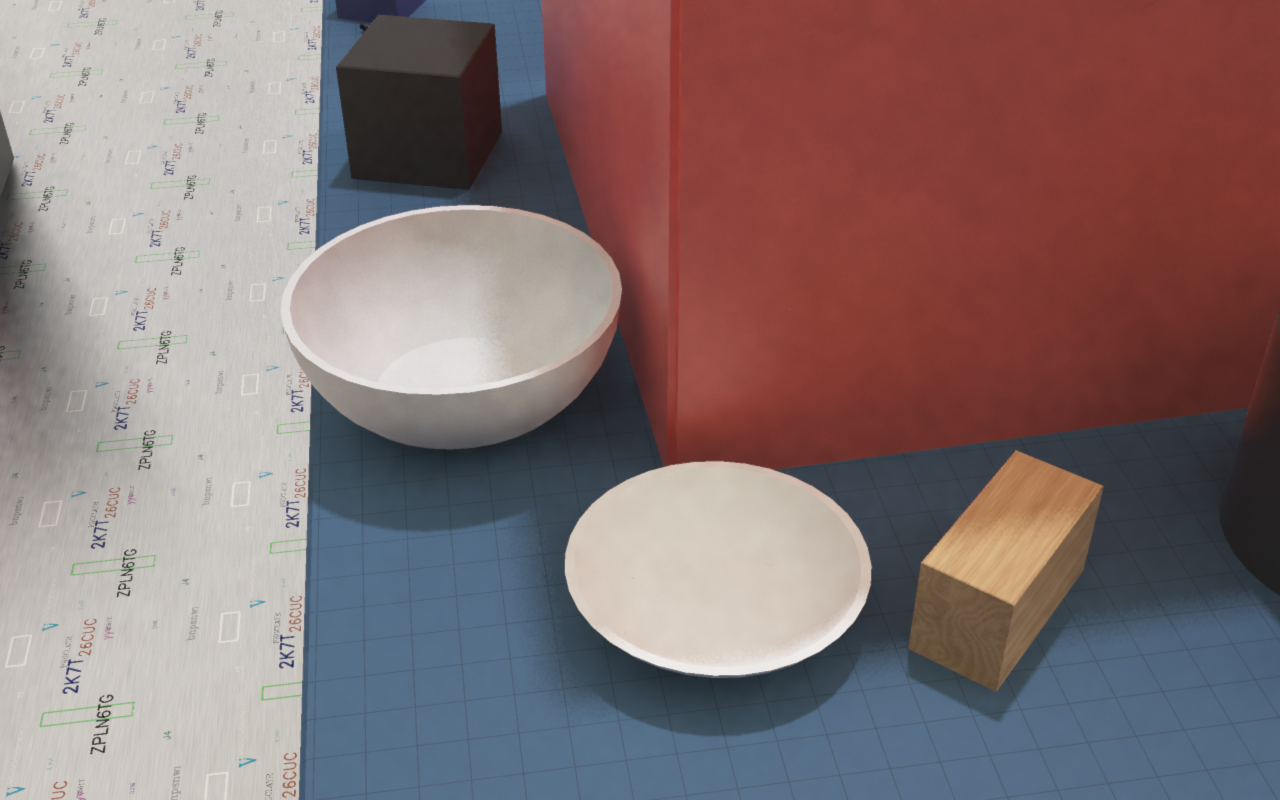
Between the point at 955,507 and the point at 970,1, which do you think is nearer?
the point at 970,1

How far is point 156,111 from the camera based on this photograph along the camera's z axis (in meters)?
2.325

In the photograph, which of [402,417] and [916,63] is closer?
[916,63]

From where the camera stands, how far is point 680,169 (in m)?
0.431

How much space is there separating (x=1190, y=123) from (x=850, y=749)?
0.215 m

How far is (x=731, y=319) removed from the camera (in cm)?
46.7

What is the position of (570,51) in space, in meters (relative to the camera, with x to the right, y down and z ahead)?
(-0.029, -0.145, 0.622)

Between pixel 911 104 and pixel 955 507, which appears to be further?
pixel 955 507

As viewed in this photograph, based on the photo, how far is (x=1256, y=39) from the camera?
44.2cm

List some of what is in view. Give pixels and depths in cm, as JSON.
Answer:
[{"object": "block", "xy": [421, 101], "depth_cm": 63.7}]

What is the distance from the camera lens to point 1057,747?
415 millimetres

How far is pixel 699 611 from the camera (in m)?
0.451

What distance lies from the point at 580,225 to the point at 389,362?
0.125m

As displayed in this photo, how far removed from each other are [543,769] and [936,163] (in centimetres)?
21.0

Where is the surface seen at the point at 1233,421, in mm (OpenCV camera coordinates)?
(209, 8, 528)

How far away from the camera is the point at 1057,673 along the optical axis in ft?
1.430

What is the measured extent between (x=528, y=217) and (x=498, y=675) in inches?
7.36

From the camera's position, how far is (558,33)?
2.147ft
